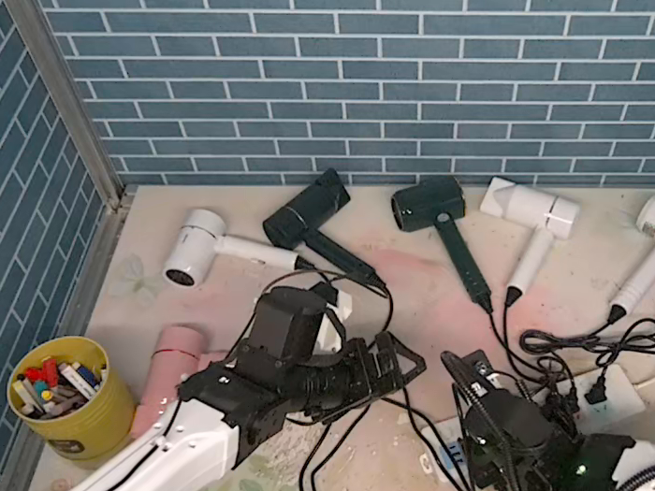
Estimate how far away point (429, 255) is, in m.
1.140
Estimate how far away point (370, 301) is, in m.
1.081
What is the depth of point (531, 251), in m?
1.105
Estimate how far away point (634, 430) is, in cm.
93.6
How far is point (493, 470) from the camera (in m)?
0.672
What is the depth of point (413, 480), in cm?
90.0
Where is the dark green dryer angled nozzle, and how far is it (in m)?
(298, 223), 1.114 m
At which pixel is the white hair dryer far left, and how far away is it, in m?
(197, 240), 1.093 m
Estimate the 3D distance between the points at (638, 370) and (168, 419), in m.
0.672
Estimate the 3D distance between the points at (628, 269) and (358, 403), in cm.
57.7
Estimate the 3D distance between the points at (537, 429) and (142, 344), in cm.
61.2
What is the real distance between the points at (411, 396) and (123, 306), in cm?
48.0
